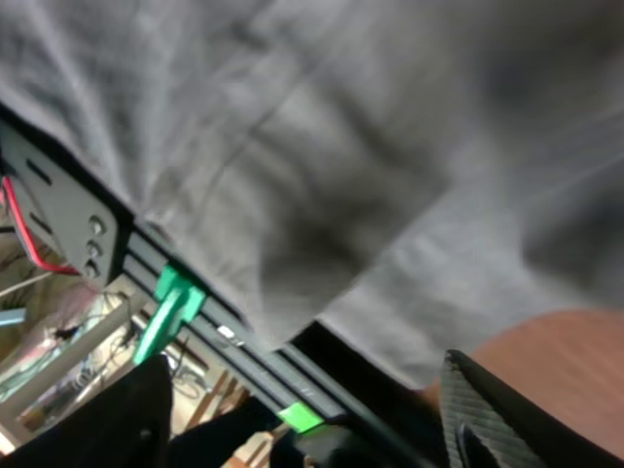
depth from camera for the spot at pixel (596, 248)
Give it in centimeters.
Its depth is about 10.3 centimeters.
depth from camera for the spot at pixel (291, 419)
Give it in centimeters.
Its depth is about 21.3 centimeters.
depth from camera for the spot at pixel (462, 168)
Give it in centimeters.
Its depth is about 9.8 centimeters.
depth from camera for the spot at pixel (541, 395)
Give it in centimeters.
Its depth is about 15.2 centimeters.
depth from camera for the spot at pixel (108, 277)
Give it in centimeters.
Its depth is about 20.5 centimeters.
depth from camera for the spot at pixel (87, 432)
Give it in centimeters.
Its depth is about 6.1 centimeters.
